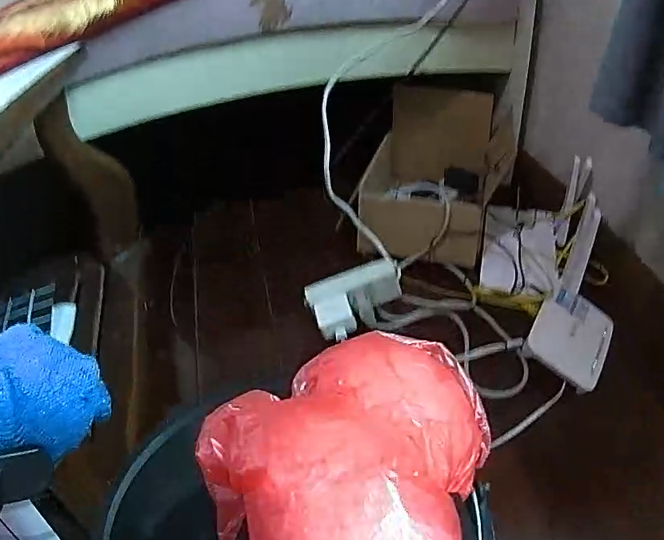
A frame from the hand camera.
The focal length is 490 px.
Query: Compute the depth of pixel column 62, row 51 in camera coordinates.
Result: 52.9 cm
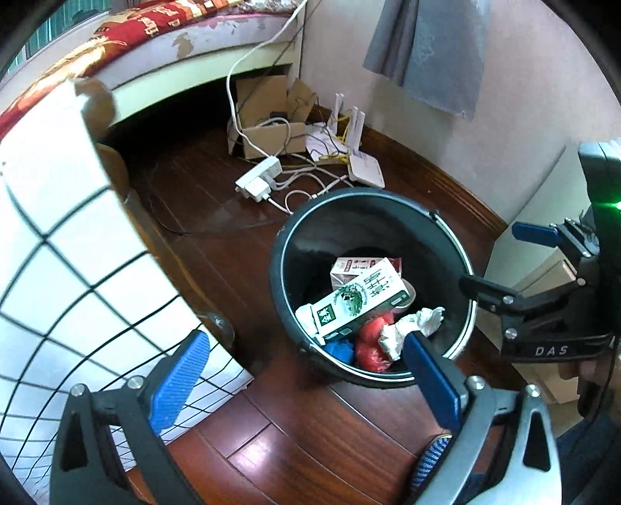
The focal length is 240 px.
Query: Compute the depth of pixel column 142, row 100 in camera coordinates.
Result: 41.0 cm
